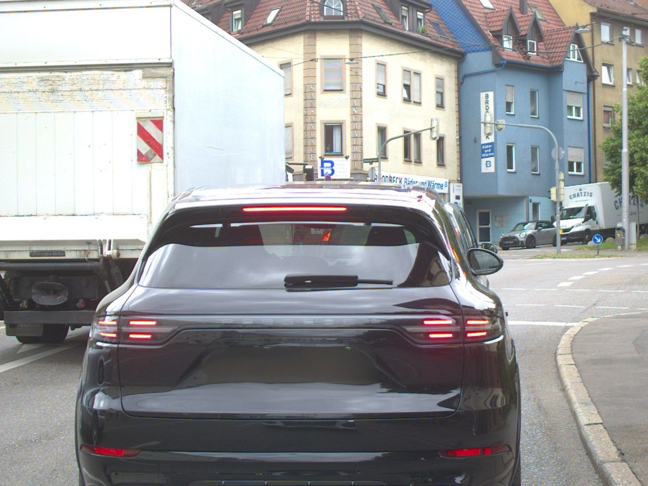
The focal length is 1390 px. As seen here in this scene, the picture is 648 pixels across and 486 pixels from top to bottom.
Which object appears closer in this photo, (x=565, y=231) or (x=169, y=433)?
(x=169, y=433)

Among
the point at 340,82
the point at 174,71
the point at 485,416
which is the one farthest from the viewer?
the point at 340,82

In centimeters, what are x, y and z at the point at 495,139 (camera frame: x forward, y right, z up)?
(7802, 966, 576)

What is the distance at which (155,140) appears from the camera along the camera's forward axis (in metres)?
13.2

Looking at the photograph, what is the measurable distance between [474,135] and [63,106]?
66475 millimetres

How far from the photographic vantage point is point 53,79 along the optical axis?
1332 centimetres

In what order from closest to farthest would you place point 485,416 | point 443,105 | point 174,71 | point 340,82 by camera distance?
point 485,416
point 174,71
point 340,82
point 443,105

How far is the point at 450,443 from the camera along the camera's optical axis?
18.3 feet

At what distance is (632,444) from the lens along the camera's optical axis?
8.53 meters

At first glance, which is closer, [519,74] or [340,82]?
[340,82]

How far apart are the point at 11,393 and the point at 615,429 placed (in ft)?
17.0

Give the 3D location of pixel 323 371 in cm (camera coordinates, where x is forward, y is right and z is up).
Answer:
(552, 0, -51)

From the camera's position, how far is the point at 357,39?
69062mm

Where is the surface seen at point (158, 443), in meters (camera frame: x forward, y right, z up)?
(5.57, -0.66, -0.80)

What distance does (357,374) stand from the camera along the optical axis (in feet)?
18.3

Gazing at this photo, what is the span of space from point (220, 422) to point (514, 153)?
7349 centimetres

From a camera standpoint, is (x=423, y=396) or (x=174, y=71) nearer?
(x=423, y=396)

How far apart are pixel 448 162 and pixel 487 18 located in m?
8.84

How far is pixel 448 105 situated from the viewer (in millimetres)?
76209

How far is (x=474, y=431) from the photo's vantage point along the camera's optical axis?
557cm

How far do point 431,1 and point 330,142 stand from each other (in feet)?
35.9

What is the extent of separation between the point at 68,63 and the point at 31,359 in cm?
303

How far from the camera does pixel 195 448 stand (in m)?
5.65
